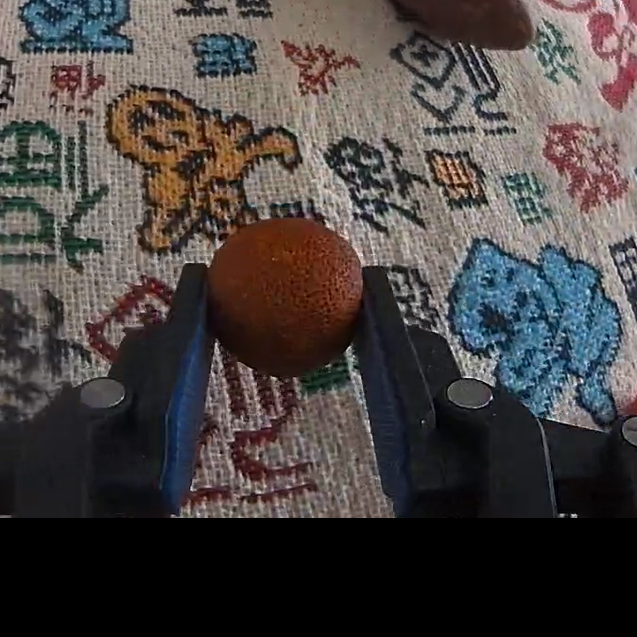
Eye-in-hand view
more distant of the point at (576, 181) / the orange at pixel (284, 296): the point at (576, 181)
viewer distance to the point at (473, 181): 0.206 metres
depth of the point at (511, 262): 0.197 metres
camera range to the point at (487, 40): 0.213 metres
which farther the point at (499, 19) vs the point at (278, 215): the point at (499, 19)
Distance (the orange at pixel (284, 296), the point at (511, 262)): 0.116 metres
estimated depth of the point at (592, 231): 0.215 metres
